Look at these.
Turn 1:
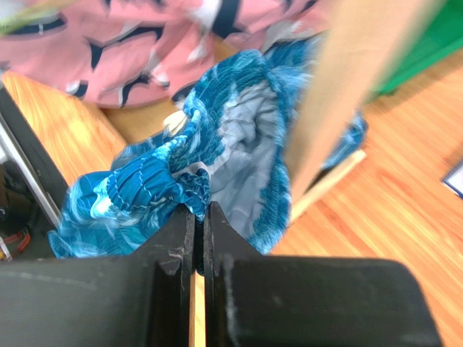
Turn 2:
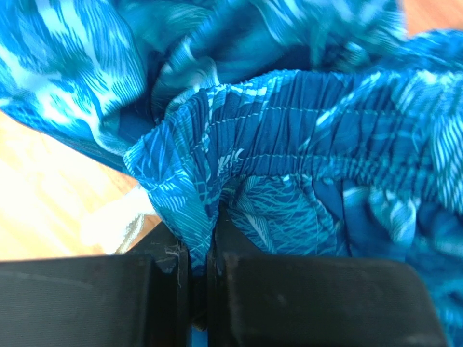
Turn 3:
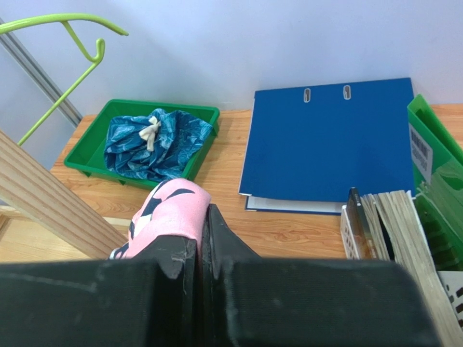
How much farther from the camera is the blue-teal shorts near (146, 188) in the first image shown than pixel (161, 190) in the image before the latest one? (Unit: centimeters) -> 3.7
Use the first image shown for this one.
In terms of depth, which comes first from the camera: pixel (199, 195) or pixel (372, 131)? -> pixel (199, 195)
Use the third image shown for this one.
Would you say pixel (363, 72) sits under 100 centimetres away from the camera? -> yes
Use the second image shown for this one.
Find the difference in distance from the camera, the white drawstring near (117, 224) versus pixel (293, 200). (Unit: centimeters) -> 3.9
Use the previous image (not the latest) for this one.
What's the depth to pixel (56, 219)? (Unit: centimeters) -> 16.1
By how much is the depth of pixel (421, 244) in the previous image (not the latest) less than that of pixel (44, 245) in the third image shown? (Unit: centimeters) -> 59.0
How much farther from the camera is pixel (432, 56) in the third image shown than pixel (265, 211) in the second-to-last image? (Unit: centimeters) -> 48.5
